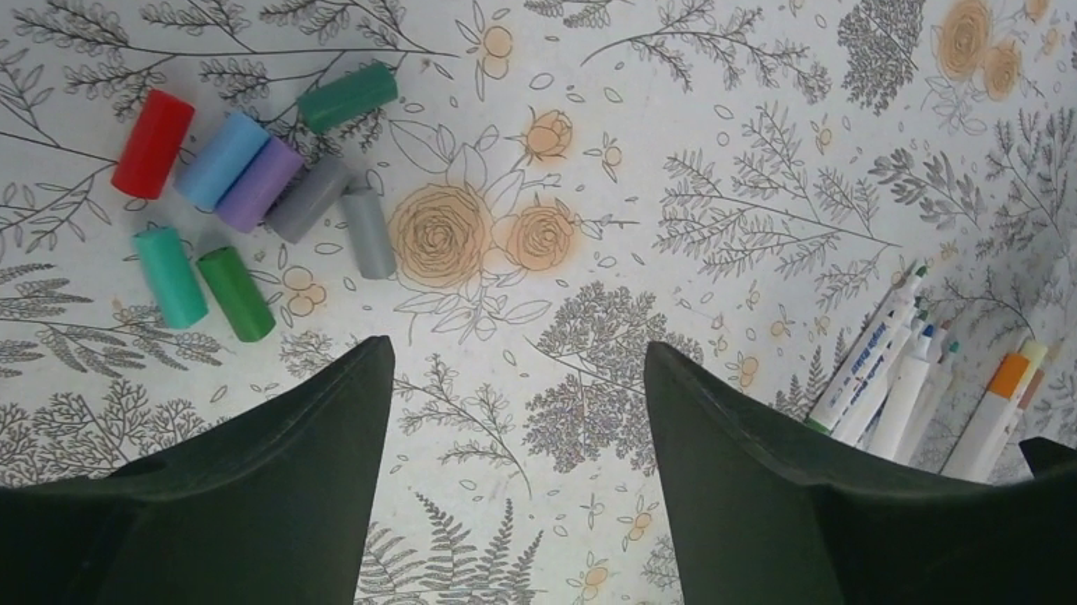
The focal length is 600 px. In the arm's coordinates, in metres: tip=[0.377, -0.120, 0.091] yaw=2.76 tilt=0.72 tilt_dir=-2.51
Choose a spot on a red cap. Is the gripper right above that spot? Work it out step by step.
Red cap: pixel (152, 144)
Where the gripper would land: (429, 269)
Offset right in the picture ≈ -0.081 m
Offset up in the picture ≈ 0.047 m
Picture right, in the arm's axes = (cos(yaw), sin(yaw)) = (cos(2.76), sin(2.76)) = (-0.928, 0.372)
Picture up, in the arm's axes = (-sin(yaw), cos(yaw)) = (-0.372, -0.928)
Move = offset right * picture right + offset up * picture up = -0.081 * (-0.928, 0.372) + 0.047 * (-0.372, -0.928) = (0.058, -0.074) m
Goal = tip + move = (0.377, -0.120) + (0.058, -0.074) = (0.435, -0.194) m
Length of the move = sqrt(0.058^2 + (-0.074)^2) = 0.094 m
Lined up (within 0.02 m)? 0.094 >= 0.02, so no
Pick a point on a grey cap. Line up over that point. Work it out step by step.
Grey cap: pixel (309, 199)
Where the gripper would land: (429, 269)
Offset right in the picture ≈ -0.041 m
Offset up in the picture ≈ 0.029 m
Picture right, in the arm's axes = (cos(yaw), sin(yaw)) = (cos(2.76), sin(2.76)) = (-0.928, 0.372)
Picture up, in the arm's axes = (-sin(yaw), cos(yaw)) = (-0.372, -0.928)
Move = offset right * picture right + offset up * picture up = -0.041 * (-0.928, 0.372) + 0.029 * (-0.372, -0.928) = (0.027, -0.042) m
Goal = tip + move = (0.377, -0.120) + (0.027, -0.042) = (0.404, -0.162) m
Length of the move = sqrt(0.027^2 + (-0.042)^2) = 0.050 m
Already lined up (within 0.02 m)? 0.050 >= 0.02, so no
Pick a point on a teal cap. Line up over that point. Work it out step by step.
Teal cap: pixel (168, 277)
Where the gripper would land: (429, 269)
Offset right in the picture ≈ -0.083 m
Offset up in the picture ≈ 0.008 m
Picture right, in the arm's axes = (cos(yaw), sin(yaw)) = (cos(2.76), sin(2.76)) = (-0.928, 0.372)
Picture up, in the arm's axes = (-sin(yaw), cos(yaw)) = (-0.372, -0.928)
Move = offset right * picture right + offset up * picture up = -0.083 * (-0.928, 0.372) + 0.008 * (-0.372, -0.928) = (0.074, -0.038) m
Goal = tip + move = (0.377, -0.120) + (0.074, -0.038) = (0.451, -0.158) m
Length of the move = sqrt(0.074^2 + (-0.038)^2) = 0.083 m
Already lined up (within 0.02 m)? 0.083 >= 0.02, so no
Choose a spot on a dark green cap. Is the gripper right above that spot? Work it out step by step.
Dark green cap: pixel (347, 98)
Where the gripper would land: (429, 269)
Offset right in the picture ≈ -0.027 m
Offset up in the picture ≈ 0.060 m
Picture right, in the arm's axes = (cos(yaw), sin(yaw)) = (cos(2.76), sin(2.76)) = (-0.928, 0.372)
Picture up, in the arm's axes = (-sin(yaw), cos(yaw)) = (-0.372, -0.928)
Move = offset right * picture right + offset up * picture up = -0.027 * (-0.928, 0.372) + 0.060 * (-0.372, -0.928) = (0.003, -0.066) m
Goal = tip + move = (0.377, -0.120) + (0.003, -0.066) = (0.380, -0.186) m
Length of the move = sqrt(0.003^2 + (-0.066)^2) = 0.066 m
Lined up (within 0.02 m)? 0.066 >= 0.02, so no
